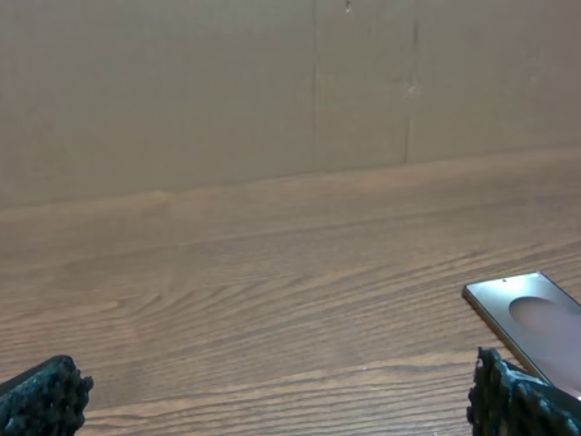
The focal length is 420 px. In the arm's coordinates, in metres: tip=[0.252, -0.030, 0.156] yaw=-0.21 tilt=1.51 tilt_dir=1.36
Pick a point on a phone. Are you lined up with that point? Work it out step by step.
Phone: at (567, 348)
Where the gripper would land if lowered vertically: below the picture
Offset right in the picture ≈ 0.210 m
Offset up in the picture ≈ 0.156 m
Picture right, in the arm's axes = (cos(yaw), sin(yaw)) = (cos(-0.21), sin(-0.21)) = (0.978, -0.208)
Picture up, in the arm's axes = (-sin(yaw), cos(yaw)) = (0.208, 0.978)
Move = offset right × picture right + offset up × picture up = 0.210 × (0.978, -0.208) + 0.156 × (0.208, 0.978) = (0.238, 0.109) m
New position = tip + move = (0.252, -0.030) + (0.238, 0.109) = (0.490, 0.079) m
Distance to move = √(0.238² + 0.109²) = 0.262 m
Lined up (within 0.02 m)? 0.262 ≥ 0.02, so no
